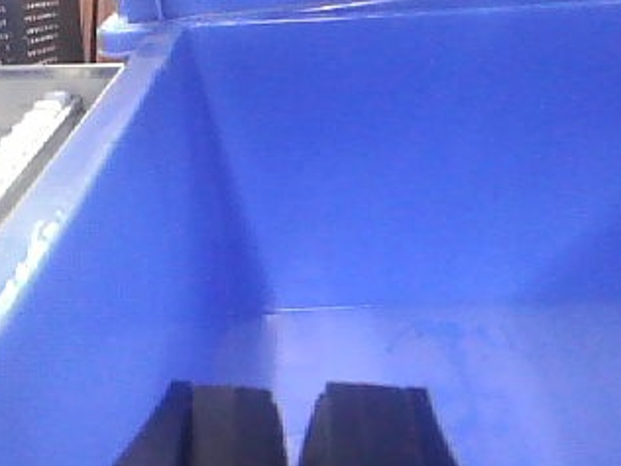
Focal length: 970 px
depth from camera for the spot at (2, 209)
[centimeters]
74.0 cm

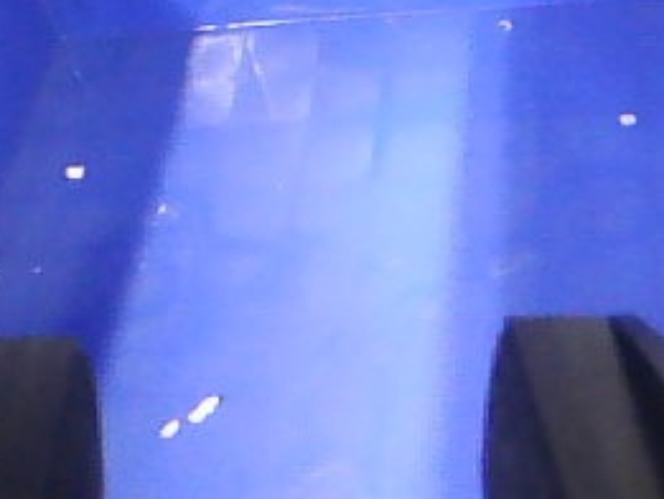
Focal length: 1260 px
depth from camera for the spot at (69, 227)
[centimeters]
48.5 cm

